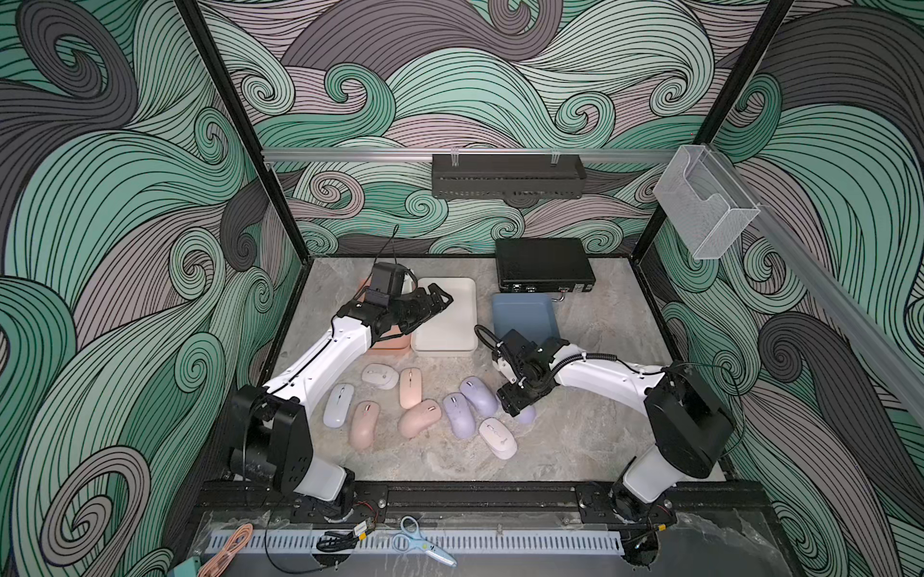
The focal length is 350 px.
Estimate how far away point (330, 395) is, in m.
0.894
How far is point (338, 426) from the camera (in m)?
0.857
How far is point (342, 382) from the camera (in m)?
0.935
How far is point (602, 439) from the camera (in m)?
0.840
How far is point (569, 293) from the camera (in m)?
1.108
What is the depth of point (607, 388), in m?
0.538
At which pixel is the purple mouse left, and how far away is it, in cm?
(463, 423), 84.5 cm
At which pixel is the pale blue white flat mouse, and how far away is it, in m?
(335, 413), 0.870 m
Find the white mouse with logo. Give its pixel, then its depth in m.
(495, 435), 0.820 m
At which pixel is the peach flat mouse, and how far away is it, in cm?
(410, 378), 91.9 cm
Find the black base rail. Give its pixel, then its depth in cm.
(476, 502), 76.4 cm
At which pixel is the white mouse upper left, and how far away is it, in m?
(385, 376), 0.915 m
